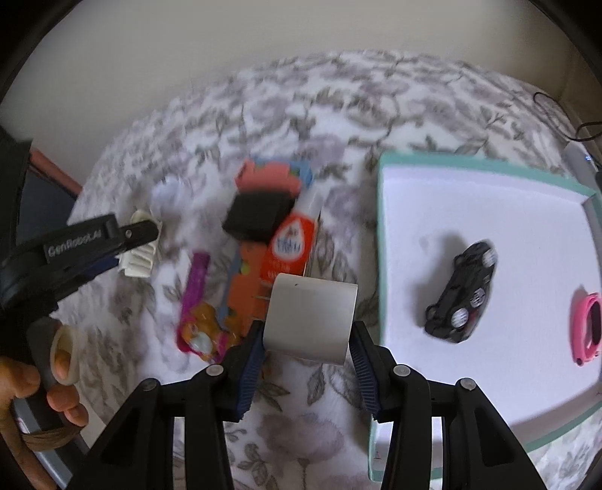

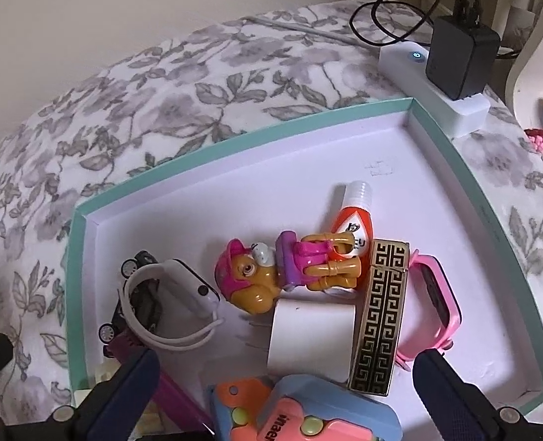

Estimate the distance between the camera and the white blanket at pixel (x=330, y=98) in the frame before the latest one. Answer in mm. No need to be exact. 238
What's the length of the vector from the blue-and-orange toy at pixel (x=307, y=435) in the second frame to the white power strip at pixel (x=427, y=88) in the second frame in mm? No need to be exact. 270
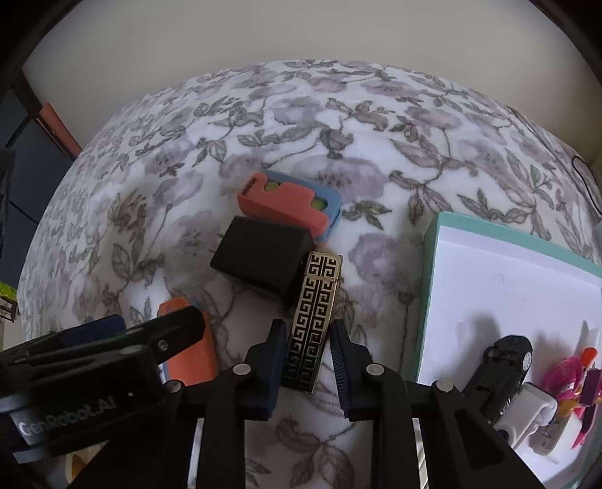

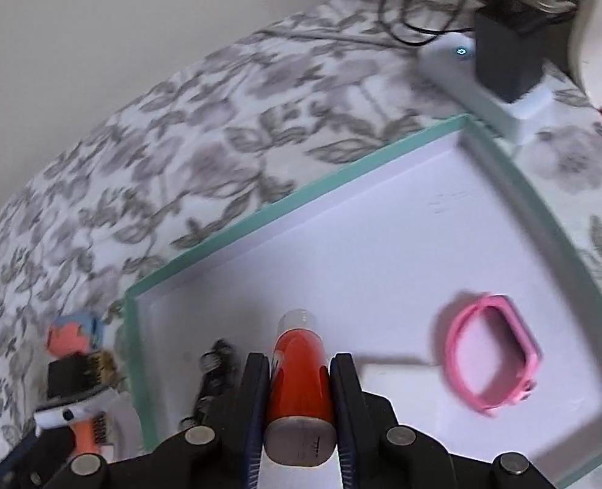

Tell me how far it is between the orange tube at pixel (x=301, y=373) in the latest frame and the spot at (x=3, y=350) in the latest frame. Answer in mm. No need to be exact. 478
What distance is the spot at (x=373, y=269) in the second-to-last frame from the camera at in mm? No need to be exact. 144
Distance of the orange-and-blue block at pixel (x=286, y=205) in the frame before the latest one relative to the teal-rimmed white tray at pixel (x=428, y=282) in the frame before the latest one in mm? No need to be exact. 98
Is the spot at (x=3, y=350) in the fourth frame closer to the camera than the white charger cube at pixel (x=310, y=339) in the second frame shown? no
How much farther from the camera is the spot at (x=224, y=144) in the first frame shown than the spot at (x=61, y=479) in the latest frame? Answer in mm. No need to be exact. 206
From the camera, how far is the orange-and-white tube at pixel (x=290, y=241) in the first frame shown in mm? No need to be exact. 152
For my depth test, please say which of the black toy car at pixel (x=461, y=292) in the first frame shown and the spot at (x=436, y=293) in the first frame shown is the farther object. spot at (x=436, y=293) in the first frame shown
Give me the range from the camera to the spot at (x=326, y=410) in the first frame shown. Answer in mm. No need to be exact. 145
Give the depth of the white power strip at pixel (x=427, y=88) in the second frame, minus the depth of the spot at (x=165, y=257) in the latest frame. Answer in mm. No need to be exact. -94
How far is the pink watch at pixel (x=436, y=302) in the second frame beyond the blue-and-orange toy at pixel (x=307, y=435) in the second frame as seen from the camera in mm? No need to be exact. 41
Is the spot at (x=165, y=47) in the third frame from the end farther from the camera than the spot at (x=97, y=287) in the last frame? yes
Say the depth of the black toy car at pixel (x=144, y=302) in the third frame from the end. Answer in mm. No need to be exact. 172
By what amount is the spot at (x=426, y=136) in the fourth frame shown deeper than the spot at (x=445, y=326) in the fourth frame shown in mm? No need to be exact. 37
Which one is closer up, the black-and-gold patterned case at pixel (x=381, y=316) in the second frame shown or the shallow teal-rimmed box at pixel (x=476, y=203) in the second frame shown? black-and-gold patterned case
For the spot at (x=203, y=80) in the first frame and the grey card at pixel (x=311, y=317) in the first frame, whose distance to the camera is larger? spot at (x=203, y=80) in the first frame
